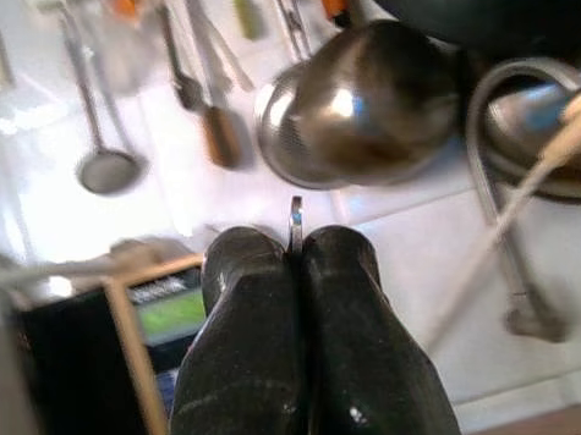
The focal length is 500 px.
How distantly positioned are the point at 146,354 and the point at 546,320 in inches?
15.82

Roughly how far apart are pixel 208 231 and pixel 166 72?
20.1 cm

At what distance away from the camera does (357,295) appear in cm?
7.3

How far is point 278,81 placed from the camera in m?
0.554

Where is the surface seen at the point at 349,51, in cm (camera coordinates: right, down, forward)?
(5.6, -16.0, 48.8)

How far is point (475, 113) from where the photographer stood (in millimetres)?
550

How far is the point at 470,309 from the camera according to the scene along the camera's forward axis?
1.926 feet

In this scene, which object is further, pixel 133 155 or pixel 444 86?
pixel 133 155

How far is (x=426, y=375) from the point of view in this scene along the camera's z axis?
0.063 metres

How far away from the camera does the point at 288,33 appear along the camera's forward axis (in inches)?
23.59

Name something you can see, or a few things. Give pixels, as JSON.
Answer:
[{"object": "thin metal utensil", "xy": [294, 216]}]

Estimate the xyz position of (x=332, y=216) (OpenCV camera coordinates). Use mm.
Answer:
(48, 0, 595)

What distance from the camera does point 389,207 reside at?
596 millimetres

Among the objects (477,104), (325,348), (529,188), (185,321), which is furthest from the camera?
(477,104)

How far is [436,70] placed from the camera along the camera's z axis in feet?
1.653

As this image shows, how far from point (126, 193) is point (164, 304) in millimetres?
221

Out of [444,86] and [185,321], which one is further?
[444,86]

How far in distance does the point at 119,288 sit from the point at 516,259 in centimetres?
43.0
